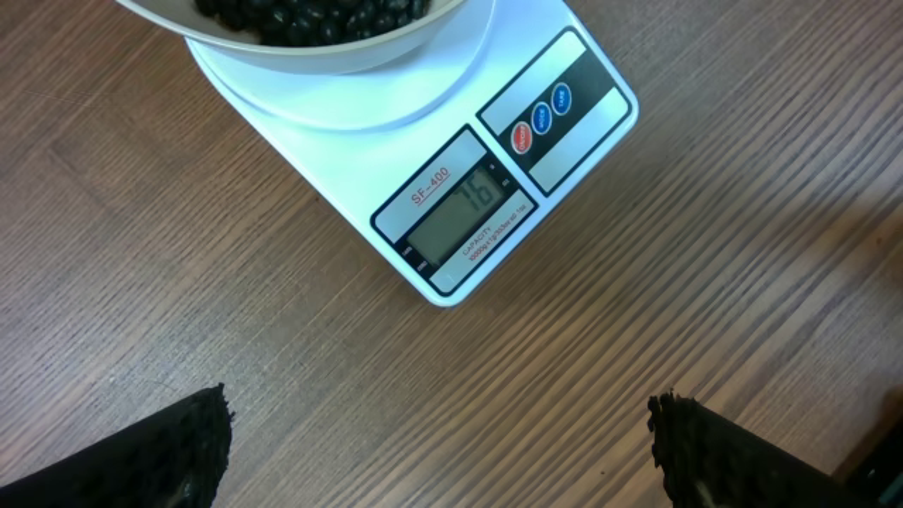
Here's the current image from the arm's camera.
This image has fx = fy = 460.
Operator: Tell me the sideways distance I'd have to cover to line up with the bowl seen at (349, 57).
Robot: 3.1 cm to the left
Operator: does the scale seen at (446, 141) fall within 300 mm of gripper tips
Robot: Yes
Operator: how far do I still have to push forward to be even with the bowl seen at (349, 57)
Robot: Roughly 8.3 cm
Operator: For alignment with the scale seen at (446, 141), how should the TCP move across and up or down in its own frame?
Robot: 0.3 cm to the left, 2.4 cm up
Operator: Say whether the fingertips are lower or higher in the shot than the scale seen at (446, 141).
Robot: Lower
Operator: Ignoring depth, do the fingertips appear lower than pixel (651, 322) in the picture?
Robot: Yes
